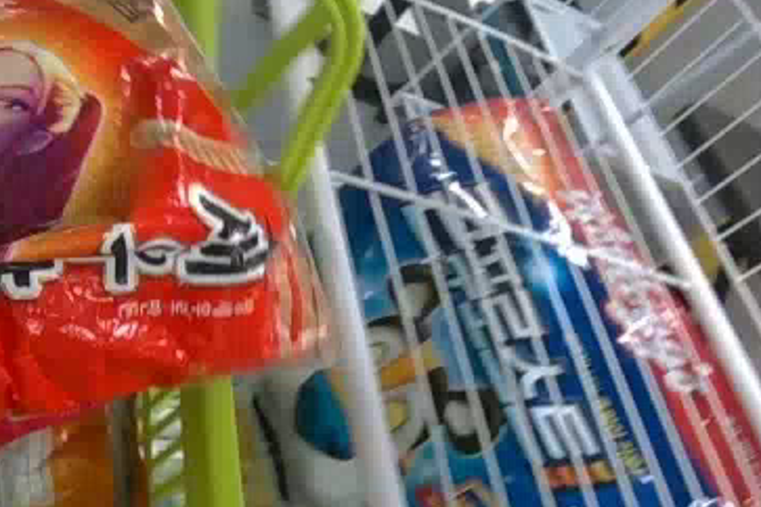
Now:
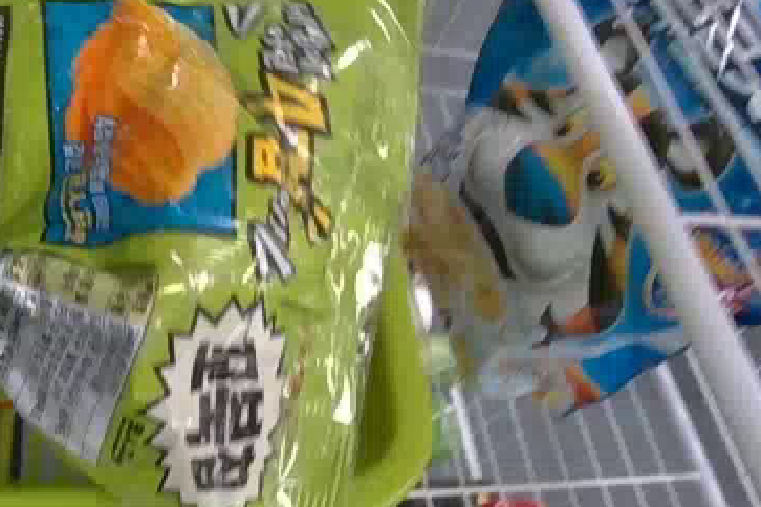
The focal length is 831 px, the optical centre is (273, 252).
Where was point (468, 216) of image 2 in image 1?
[257, 429]
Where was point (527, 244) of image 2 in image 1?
[308, 472]
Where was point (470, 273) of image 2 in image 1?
[251, 486]
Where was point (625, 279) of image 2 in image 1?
out of view
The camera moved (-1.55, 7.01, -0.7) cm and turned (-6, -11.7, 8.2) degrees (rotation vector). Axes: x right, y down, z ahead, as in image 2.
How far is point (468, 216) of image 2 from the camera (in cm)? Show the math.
Same point in image 1: (257, 429)
Lens distortion: small
Without the rotation = (257, 429) rotated by (6, 11.7, -8.2) degrees = (446, 331)
Parallax in y = 331 - 216 = 115 px
Pixels from centre = 331 - 252 = 79 px
Depth = (focal length * move down - pixels from centre * move ahead) / parallax = (831 * 7.01 - 79 * (-0.7)) / 115 = (5825.31 - (-55.3)) / 115 = 5880.61 / 115 = 51.1 cm
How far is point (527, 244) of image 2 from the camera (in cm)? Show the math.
Same point in image 1: (308, 472)
Lens distortion: small
Without the rotation = (308, 472) rotated by (6, 11.7, -8.2) degrees = (504, 367)
Parallax in y = 367 - 244 = 123 px
Pixels from centre = 367 - 252 = 115 px
Depth = (focal length * move down - pixels from centre * move ahead) / parallax = (831 * 7.01 - 115 * (-0.7)) / 123 = (5825.31 - (-80.5)) / 123 = 5905.81 / 123 = 48.0 cm
